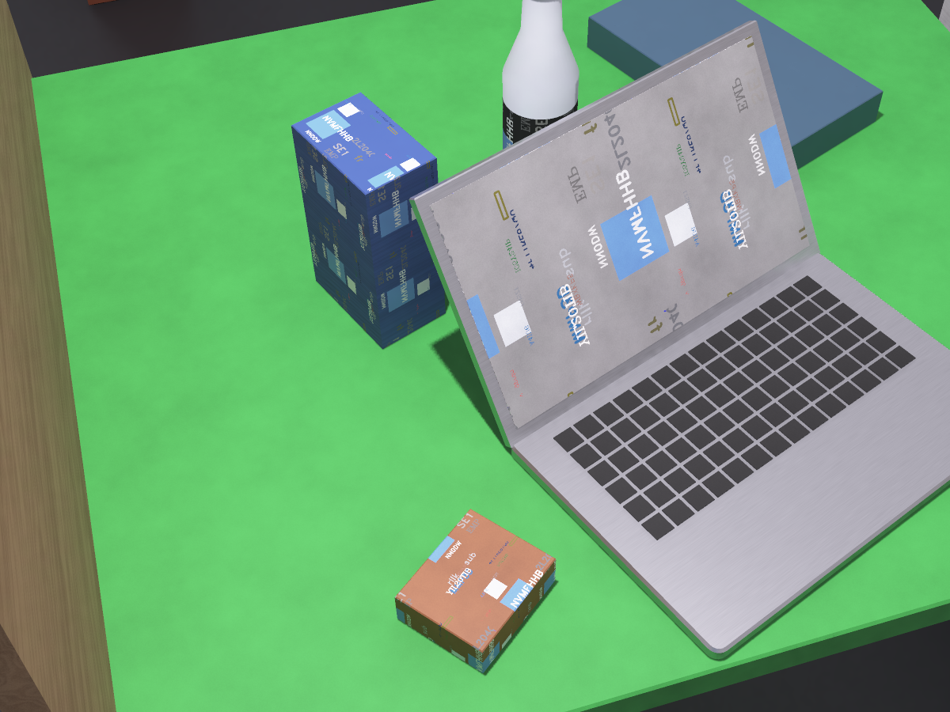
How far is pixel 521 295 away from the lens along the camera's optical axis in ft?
3.11

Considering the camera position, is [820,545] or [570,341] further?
[570,341]

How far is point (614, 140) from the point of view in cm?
96.7

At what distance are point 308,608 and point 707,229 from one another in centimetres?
41.4

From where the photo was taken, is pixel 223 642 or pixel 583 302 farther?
pixel 583 302

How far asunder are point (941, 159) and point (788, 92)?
0.15m

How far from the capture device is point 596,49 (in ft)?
4.20

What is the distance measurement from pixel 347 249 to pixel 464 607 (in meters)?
0.29

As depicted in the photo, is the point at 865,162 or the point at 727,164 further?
the point at 865,162

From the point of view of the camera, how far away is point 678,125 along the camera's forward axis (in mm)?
994

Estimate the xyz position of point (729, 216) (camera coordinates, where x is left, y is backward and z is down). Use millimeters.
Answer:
(-197, -1033, -108)

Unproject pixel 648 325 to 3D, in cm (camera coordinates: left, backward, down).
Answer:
(-13.1, -101.0, -2.3)

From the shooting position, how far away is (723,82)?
100.9 cm

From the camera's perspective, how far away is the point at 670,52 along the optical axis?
4.021 ft

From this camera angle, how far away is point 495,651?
2.830 ft

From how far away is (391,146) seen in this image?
0.95 meters

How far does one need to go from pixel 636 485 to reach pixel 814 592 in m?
0.14
